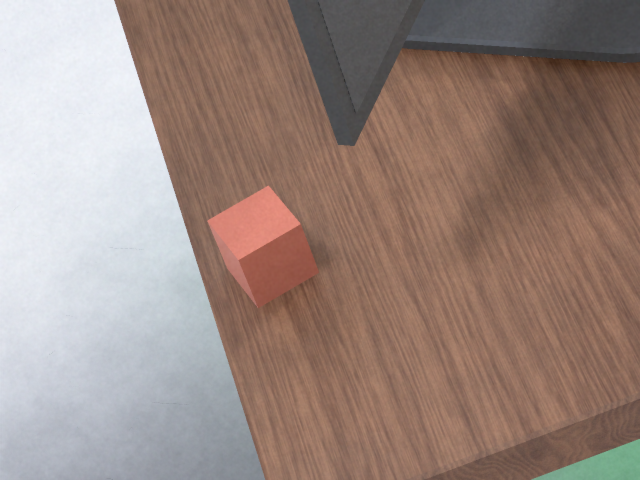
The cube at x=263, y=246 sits 108.9 cm from the camera.
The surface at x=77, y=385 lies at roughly 234.1 cm from the camera.
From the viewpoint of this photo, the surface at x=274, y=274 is 110.2 cm away.
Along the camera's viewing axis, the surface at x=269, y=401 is 106.7 cm out.
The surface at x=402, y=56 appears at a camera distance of 121.0 cm.
